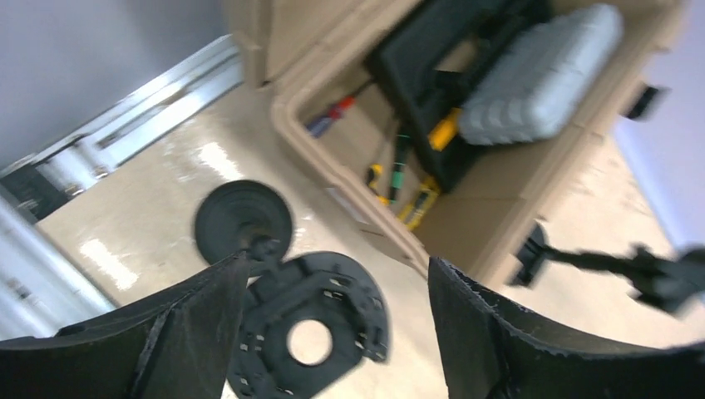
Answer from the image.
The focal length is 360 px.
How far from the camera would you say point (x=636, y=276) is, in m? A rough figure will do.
About 0.34 metres.
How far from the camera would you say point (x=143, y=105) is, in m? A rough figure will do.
About 0.38 metres.
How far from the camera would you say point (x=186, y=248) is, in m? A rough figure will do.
About 0.38 metres.
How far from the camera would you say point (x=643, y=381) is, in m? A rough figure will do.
About 0.04 metres.
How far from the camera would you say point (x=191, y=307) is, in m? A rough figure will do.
About 0.09 metres.
